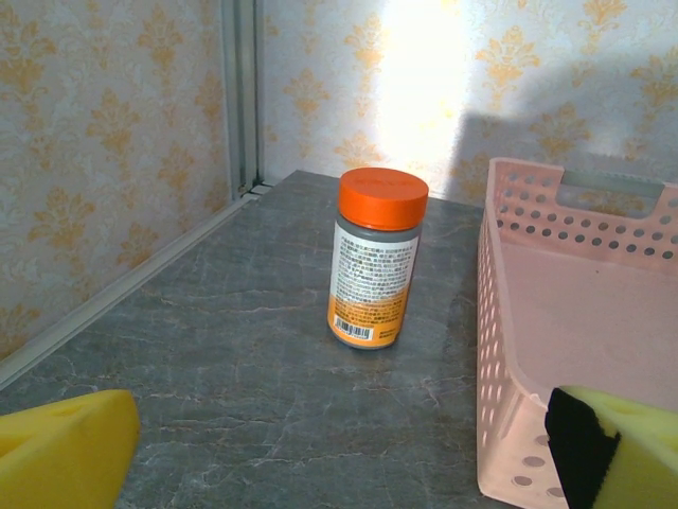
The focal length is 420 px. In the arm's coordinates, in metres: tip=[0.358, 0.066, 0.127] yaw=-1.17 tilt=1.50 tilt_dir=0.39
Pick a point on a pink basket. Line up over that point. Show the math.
Pink basket: at (572, 308)
Where the gripper would land: below the picture
Gap right in the picture ~ 0.194 m
Gap up in the picture ~ 0.198 m
Picture right, in the arm's axes = (cos(yaw), sin(yaw)) = (cos(-1.17), sin(-1.17)) = (0.390, -0.921)
Picture up, in the arm's axes = (-sin(yaw), cos(yaw)) = (0.921, 0.390)
Move = gap right * picture right + gap up * picture up = 0.194 * (0.390, -0.921) + 0.198 * (0.921, 0.390) = (0.258, -0.101) m
Target = tip + move = (0.358, 0.066) + (0.258, -0.101) = (0.616, -0.035) m
Length of the move = sqrt(0.258**2 + (-0.101)**2) = 0.277 m
Already lined up (within 0.02 m)? 0.277 >= 0.02, so no
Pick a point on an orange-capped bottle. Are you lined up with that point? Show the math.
Orange-capped bottle: at (376, 260)
Where the gripper would land: below the picture
Gap right in the picture ~ 0.025 m
Gap up in the picture ~ 0.139 m
Picture right, in the arm's axes = (cos(yaw), sin(yaw)) = (cos(-1.17), sin(-1.17)) = (0.390, -0.921)
Picture up, in the arm's axes = (-sin(yaw), cos(yaw)) = (0.921, 0.390)
Move = gap right * picture right + gap up * picture up = 0.025 * (0.390, -0.921) + 0.139 * (0.921, 0.390) = (0.138, 0.031) m
Target = tip + move = (0.358, 0.066) + (0.138, 0.031) = (0.496, 0.097) m
Length of the move = sqrt(0.138**2 + 0.031**2) = 0.141 m
Lined up (within 0.02 m)? 0.141 >= 0.02, so no
